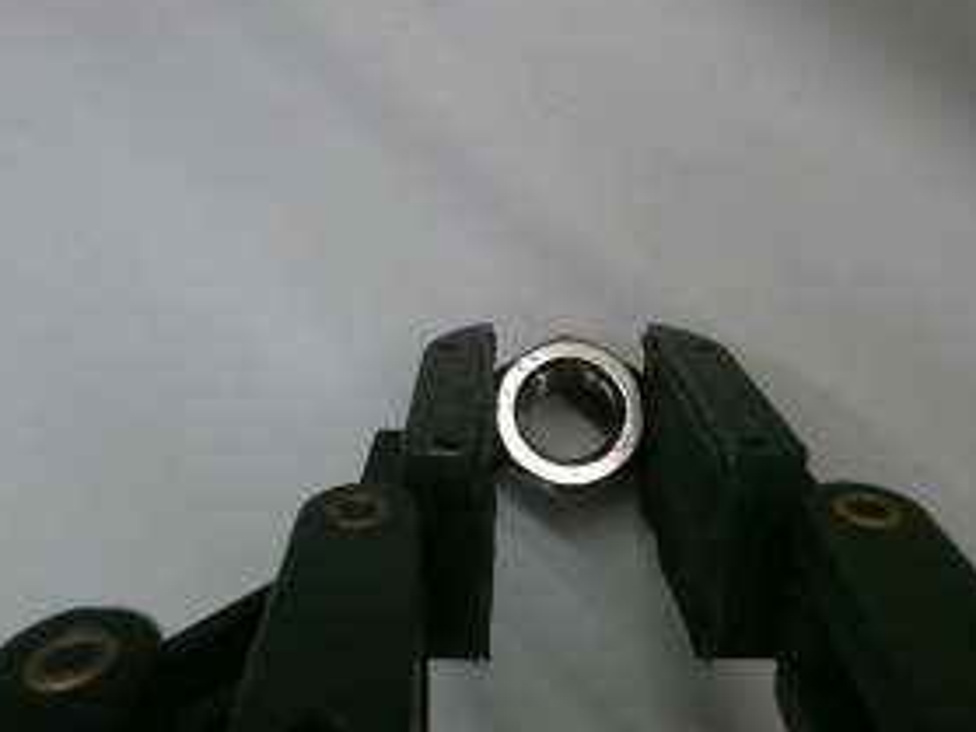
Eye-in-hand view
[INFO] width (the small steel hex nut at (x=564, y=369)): 2 cm.
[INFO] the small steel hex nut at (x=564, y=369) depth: 10 cm.
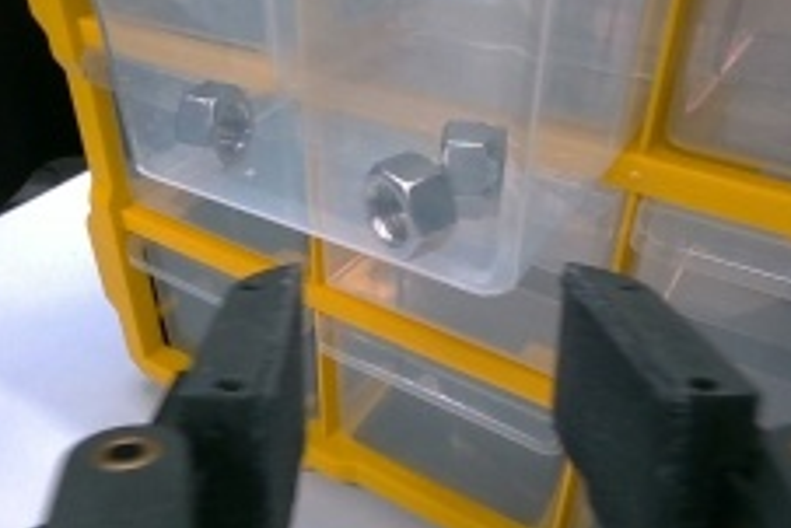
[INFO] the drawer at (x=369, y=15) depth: 14 cm.
